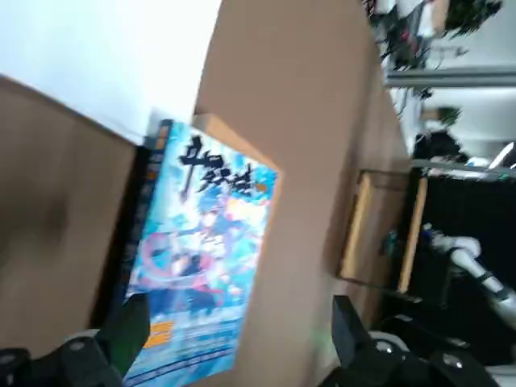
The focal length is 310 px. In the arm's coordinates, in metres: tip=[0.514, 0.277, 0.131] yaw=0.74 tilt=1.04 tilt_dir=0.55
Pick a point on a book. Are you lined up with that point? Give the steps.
Book: pixel (201, 266)
Where the gripper would land if lowered vertically: (96, 243)
Offset right in the image ~ 0.067 m
Offset up in the image ~ -0.039 m
Image right, in the arm's axes = (cos(yaw), sin(yaw)) = (cos(0.74), sin(0.74)) = (0.738, 0.674)
Image up, in the arm's axes = (-sin(yaw), cos(yaw)) = (-0.674, 0.738)
Move = offset right * image right + offset up * image up = 0.067 * (0.738, 0.674) + (-0.039) * (-0.674, 0.738) = (0.076, 0.016) m
Target = tip + move = (0.514, 0.277) + (0.076, 0.016) = (0.590, 0.293) m
Length of the move = sqrt(0.076**2 + 0.016**2) = 0.078 m
Lined up (within 0.02 m)? 0.078 >= 0.02, so no
